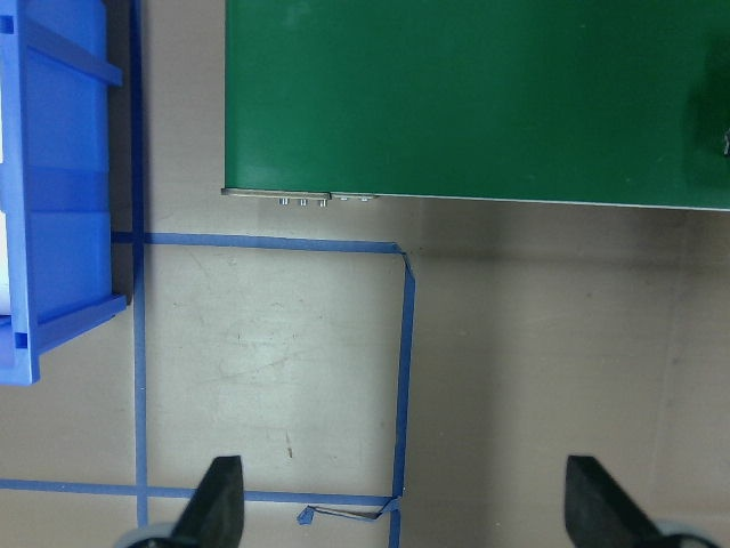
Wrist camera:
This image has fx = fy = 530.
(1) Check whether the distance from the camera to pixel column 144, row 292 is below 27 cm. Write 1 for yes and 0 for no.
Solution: 0
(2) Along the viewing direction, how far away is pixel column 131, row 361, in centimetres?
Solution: 48.1 cm.
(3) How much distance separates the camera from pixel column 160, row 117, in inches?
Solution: The depth is 17.2 in.
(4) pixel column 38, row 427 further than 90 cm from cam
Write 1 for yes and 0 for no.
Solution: 0
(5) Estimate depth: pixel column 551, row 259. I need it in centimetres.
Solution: It's about 46.4 cm away.
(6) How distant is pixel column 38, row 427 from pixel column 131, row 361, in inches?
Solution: ~4.5 in
